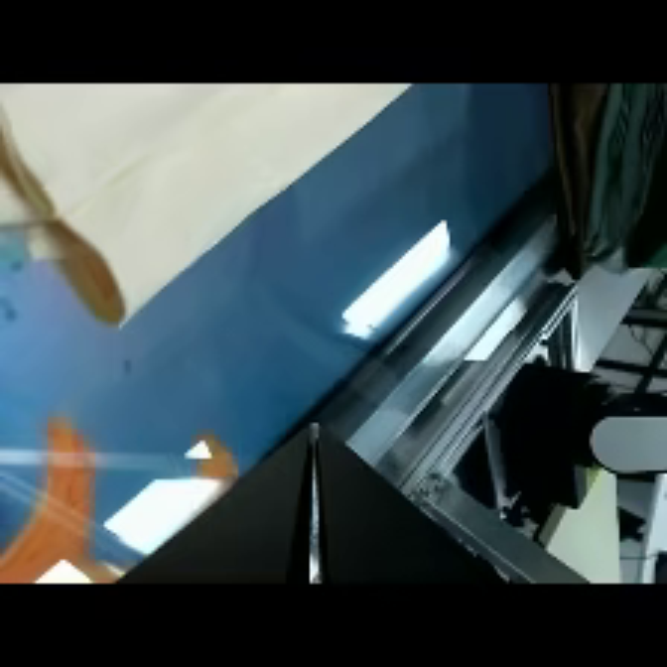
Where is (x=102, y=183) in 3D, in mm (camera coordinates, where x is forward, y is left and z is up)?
(352, 103, 80)

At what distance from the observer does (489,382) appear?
0.717 metres

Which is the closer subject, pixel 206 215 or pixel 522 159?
pixel 206 215

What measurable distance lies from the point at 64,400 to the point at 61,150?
0.125 m

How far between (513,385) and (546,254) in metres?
0.168

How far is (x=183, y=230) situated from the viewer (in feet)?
1.310

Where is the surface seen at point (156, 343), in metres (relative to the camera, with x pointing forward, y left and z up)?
(0.406, 0.088, 0.001)

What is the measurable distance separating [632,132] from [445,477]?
1.373ft

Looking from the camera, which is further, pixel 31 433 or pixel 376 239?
pixel 376 239

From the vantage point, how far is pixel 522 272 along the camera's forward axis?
2.450 feet

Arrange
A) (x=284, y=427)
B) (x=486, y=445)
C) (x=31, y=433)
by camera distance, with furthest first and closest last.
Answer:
(x=486, y=445) → (x=284, y=427) → (x=31, y=433)

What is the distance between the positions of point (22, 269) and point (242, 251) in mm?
146

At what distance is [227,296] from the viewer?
17.41 inches

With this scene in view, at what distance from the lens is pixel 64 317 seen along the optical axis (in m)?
0.357

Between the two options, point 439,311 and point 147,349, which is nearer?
point 147,349

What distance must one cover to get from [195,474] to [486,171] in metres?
0.402

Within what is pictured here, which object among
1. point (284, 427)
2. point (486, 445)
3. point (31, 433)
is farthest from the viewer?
point (486, 445)

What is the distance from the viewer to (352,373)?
564 millimetres

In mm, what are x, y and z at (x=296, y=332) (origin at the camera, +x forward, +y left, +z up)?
(501, 10, 9)

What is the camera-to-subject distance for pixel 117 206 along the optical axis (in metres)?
0.362

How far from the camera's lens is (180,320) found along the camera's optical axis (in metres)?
0.416

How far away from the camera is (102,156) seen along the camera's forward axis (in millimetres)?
348

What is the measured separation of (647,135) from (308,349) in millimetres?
471
